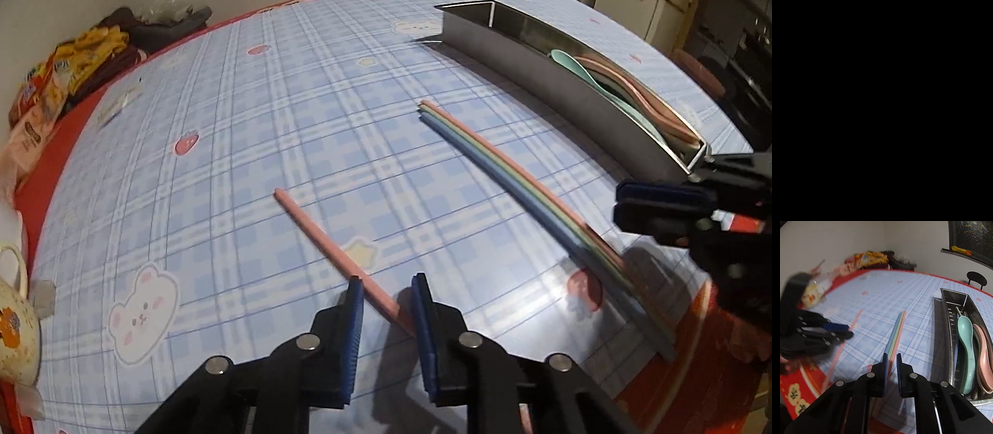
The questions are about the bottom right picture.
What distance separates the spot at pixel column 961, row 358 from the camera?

134 millimeters.

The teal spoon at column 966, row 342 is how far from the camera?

133 millimeters.

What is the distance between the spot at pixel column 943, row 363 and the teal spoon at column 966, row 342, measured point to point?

55 millimeters.

